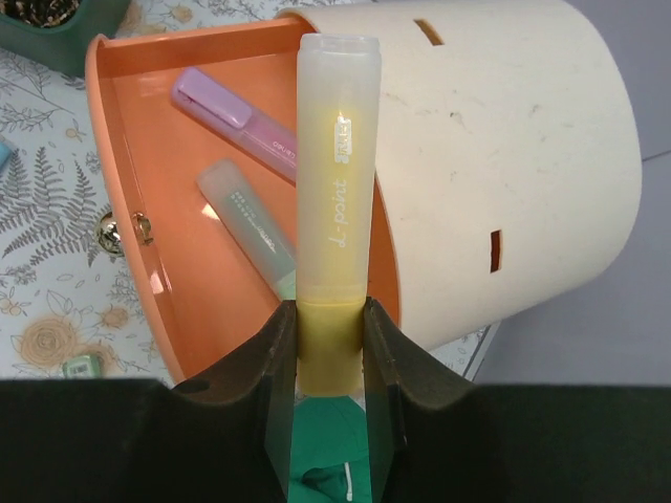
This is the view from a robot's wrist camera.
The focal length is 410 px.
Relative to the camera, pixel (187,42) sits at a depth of 213 mm.
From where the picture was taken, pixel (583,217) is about 221 mm away.
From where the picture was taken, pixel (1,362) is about 343 mm away.
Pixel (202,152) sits 229 mm from the camera.
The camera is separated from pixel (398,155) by 178 mm.
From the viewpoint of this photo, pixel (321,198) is 120 mm away.
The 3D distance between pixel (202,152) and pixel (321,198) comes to 136 mm.
